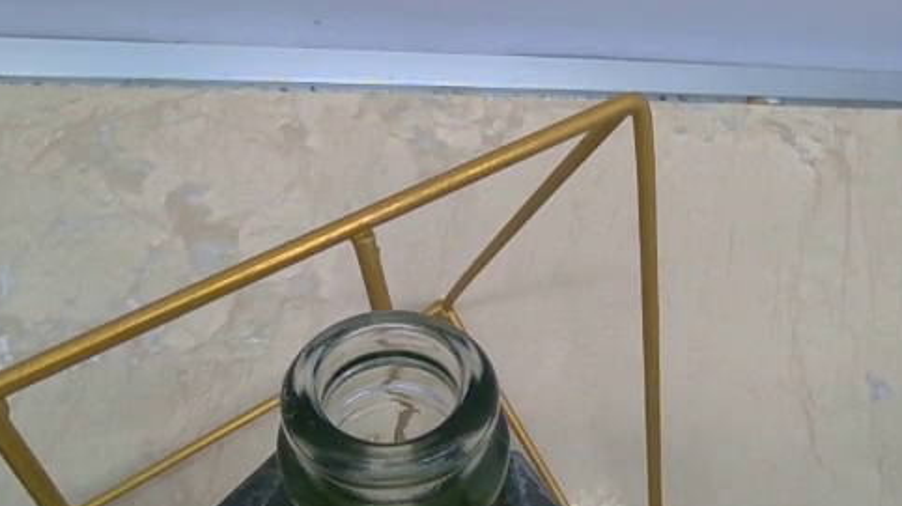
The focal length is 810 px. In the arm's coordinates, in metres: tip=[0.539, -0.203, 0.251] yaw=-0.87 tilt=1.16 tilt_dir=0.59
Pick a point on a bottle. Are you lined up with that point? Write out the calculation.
Bottle: at (441, 454)
Spot straight below the gripper: (402, 463)
Error right in the image ~ -0.007 m, ignoring height (the point only appears right of the landing spot because of the viewpoint)
Error up in the image ~ -0.006 m
Image right, in the arm's axes = (cos(yaw), sin(yaw)) = (cos(-0.87), sin(-0.87)) = (0.645, -0.764)
Image up, in the arm's axes = (-sin(yaw), cos(yaw)) = (0.764, 0.645)
Move = error right * image right + error up * image up = -0.007 * (0.645, -0.764) + (-0.006) * (0.764, 0.645) = (-0.009, 0.001) m
New position = tip + move = (0.539, -0.203) + (-0.009, 0.001) = (0.530, -0.202) m
Distance to move = sqrt((-0.009)**2 + 0.001**2) = 0.009 m
Lined up (within 0.02 m)? 0.009 < 0.02, so yes
